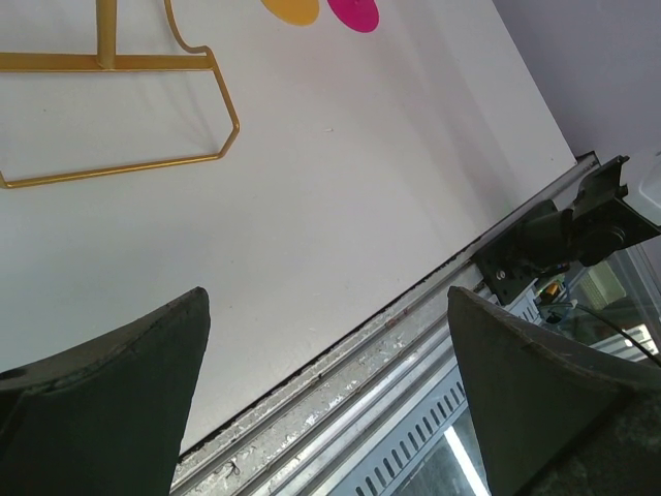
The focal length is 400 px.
The range from the camera to point x=167, y=245 is 29.5 cm.
The distance from the camera to point x=576, y=200 minus the distance to point x=479, y=419 comes out to 31.7 cm.
As far as I can tell, point x=57, y=126 is 27.7 cm from the camera.
From where the picture was taken, point x=55, y=262 is about 25.6 cm away.
The estimated depth of point x=281, y=93 from the camera is 38.5 cm.
The range from the camera to point x=518, y=196 is 54.6 cm.
From point x=518, y=196 to point x=57, y=126 it is 52.1 cm.
